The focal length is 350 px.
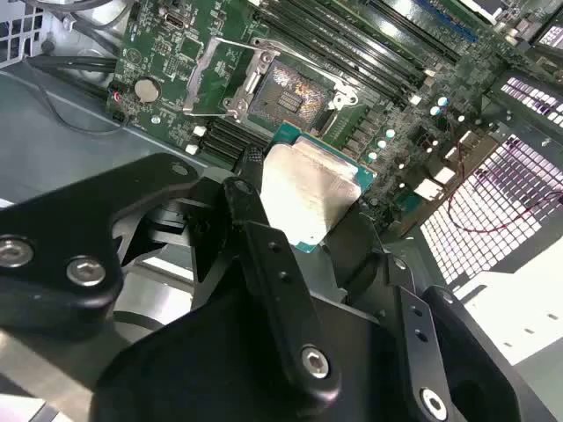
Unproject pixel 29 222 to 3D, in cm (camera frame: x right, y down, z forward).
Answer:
(-4.7, 0.3, 6.5)

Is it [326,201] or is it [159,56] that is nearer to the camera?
[326,201]

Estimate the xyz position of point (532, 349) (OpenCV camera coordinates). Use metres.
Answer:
(0.364, 0.202, 0.497)

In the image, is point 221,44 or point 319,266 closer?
point 221,44

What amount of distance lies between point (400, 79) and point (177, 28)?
18.5 centimetres

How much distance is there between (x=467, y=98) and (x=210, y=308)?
31.0 cm

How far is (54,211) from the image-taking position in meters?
0.07

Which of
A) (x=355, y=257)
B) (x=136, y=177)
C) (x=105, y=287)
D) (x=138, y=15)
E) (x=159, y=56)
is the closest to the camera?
(x=105, y=287)

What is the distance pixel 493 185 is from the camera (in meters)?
0.27

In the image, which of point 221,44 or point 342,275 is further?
point 221,44

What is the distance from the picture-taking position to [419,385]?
0.07 metres

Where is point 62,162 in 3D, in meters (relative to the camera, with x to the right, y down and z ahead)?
(-0.153, -0.033, 0.244)

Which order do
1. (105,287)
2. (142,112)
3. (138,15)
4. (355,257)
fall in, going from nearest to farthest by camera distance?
(105,287) < (355,257) < (138,15) < (142,112)

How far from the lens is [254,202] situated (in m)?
0.10

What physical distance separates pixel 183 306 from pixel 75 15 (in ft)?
0.99

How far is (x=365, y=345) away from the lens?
0.264 feet

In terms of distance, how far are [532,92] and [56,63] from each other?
14.92 inches

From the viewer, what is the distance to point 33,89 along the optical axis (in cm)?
29.3

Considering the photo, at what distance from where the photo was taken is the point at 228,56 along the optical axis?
0.935ft

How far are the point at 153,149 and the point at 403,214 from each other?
25.4cm

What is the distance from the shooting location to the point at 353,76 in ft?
0.95

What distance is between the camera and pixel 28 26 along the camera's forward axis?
26.5cm

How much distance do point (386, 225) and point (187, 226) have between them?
0.30 metres
